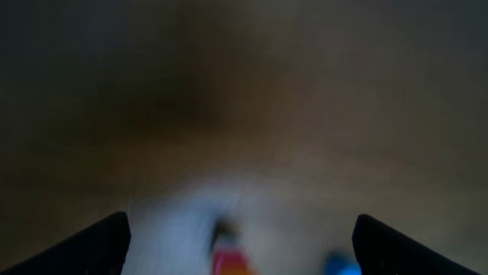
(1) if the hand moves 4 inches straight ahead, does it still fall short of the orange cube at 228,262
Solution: No
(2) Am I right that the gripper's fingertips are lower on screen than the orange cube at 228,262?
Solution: No.
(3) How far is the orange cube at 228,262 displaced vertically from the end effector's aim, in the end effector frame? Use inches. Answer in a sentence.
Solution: Nudge it 3.8 inches down.
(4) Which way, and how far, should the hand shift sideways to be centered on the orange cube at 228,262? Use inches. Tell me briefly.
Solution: Roughly 0.4 inches left.
